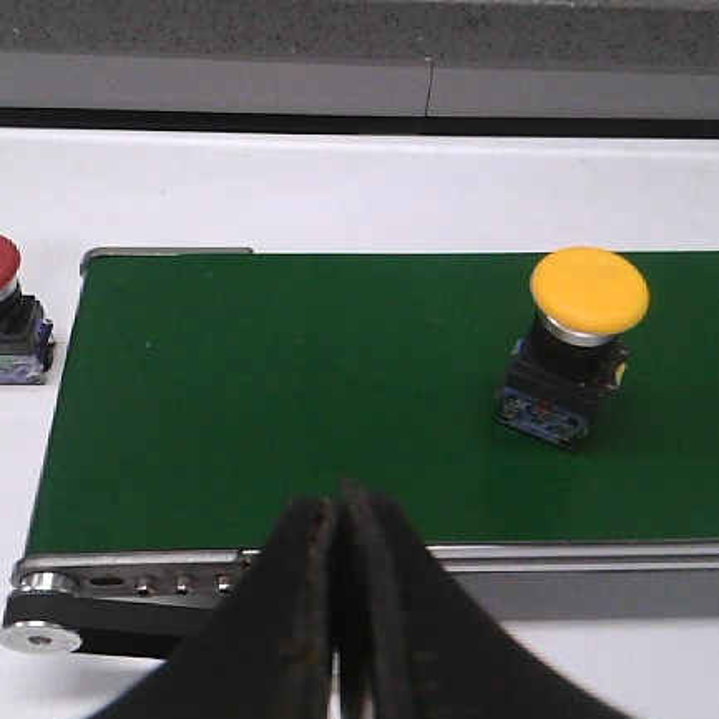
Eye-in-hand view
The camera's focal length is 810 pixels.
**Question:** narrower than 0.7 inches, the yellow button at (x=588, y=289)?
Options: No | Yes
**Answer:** No

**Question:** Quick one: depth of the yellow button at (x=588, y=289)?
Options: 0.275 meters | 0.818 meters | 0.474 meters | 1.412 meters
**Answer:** 0.275 meters

